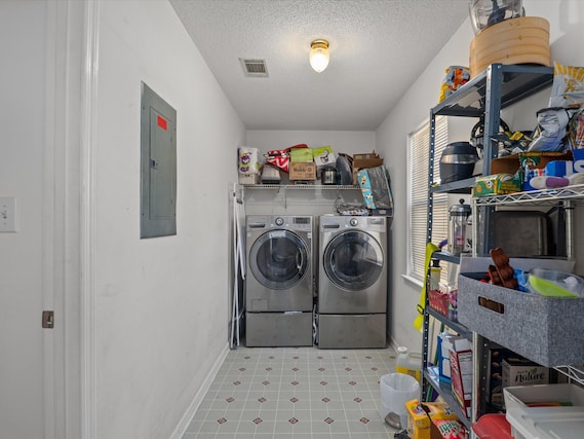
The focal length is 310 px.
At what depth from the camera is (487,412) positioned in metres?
1.12

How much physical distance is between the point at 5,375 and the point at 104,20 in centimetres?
131

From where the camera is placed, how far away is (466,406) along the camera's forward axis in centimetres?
126

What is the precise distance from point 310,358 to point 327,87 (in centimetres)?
252

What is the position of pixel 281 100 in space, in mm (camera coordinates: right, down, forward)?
(-98, -1192, 3153)

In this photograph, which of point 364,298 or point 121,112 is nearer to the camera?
point 121,112

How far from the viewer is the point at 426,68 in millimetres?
2406

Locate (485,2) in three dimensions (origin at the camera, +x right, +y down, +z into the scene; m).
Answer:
(0.82, -0.91, 1.30)

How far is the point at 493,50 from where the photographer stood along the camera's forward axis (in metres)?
1.21

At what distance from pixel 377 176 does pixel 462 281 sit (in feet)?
7.88

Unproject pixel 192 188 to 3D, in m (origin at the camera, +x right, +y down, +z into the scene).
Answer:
(-0.68, -0.21, 2.18)

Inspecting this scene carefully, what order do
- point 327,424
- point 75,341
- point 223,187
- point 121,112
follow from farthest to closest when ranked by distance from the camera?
point 223,187 → point 327,424 → point 121,112 → point 75,341

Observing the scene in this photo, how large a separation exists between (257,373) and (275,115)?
2.68m

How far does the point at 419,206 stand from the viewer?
2714 mm

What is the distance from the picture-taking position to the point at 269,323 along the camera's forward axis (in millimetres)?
3287

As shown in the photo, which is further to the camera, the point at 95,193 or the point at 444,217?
the point at 444,217

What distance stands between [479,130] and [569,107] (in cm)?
55

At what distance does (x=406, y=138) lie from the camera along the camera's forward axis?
2882 millimetres

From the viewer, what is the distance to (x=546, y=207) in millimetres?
1251

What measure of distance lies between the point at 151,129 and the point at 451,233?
1.57m

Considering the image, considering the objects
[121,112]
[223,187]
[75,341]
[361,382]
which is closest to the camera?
[75,341]

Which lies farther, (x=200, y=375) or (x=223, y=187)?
(x=223, y=187)

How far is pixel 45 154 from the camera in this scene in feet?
3.63
